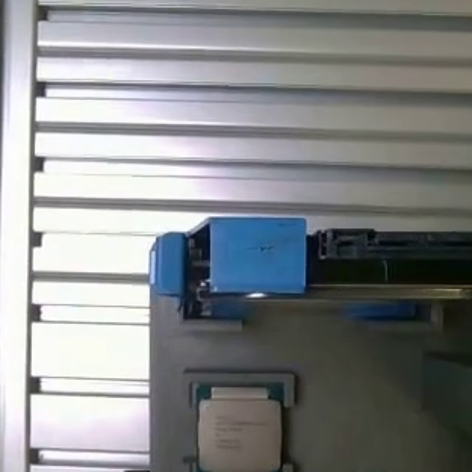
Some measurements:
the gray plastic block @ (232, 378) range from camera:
0.308 meters
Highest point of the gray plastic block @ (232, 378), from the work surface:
0.017 meters
